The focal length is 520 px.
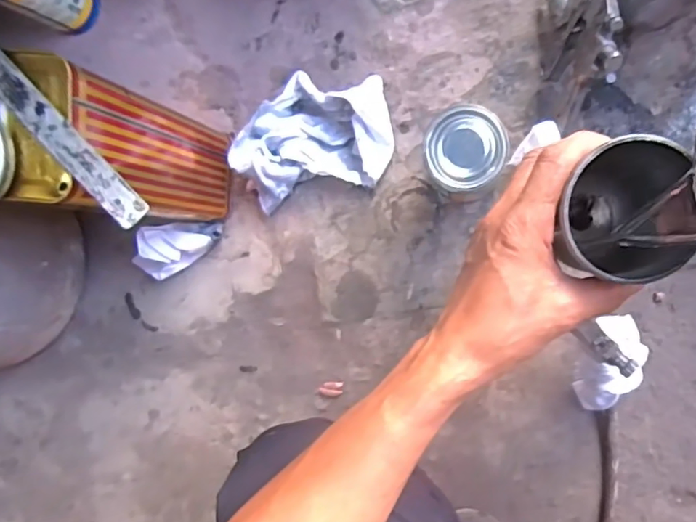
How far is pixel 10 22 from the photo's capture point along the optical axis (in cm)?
67.9

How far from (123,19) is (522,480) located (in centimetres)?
72.8

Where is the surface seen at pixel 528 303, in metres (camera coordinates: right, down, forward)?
(0.105, 0.025, 0.288)

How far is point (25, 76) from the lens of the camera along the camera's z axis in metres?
0.423

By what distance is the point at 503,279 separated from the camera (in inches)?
11.40

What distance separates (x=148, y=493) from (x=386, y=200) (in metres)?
0.489

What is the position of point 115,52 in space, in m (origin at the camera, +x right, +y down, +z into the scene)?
(-0.269, -0.243, 0.693)

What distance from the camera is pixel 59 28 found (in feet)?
2.265

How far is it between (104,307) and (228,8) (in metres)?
0.384

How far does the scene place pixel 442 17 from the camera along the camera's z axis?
0.588 m

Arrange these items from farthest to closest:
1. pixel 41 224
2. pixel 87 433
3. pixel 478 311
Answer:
pixel 87 433
pixel 41 224
pixel 478 311

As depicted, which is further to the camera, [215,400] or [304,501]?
[215,400]

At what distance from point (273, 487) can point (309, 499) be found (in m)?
0.027

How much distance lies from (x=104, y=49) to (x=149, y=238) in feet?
0.843

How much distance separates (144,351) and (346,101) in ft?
1.279

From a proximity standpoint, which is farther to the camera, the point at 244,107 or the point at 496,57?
the point at 244,107

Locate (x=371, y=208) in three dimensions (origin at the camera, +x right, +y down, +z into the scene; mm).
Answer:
(30, -56, 600)

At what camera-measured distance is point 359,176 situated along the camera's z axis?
59.6 cm

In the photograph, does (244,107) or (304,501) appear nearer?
(304,501)

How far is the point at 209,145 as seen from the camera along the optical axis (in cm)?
61.4

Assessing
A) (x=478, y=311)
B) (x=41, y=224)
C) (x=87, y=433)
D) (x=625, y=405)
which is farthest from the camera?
(x=87, y=433)

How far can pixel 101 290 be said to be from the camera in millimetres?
686

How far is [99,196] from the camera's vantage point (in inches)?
16.01
